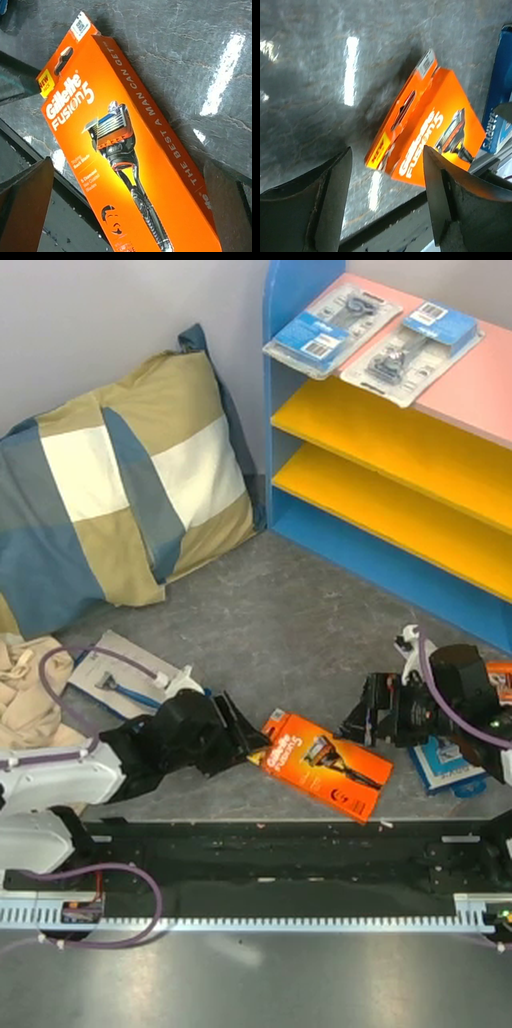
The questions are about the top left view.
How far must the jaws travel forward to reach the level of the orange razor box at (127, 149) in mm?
37
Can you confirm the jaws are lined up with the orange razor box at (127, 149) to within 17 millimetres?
no
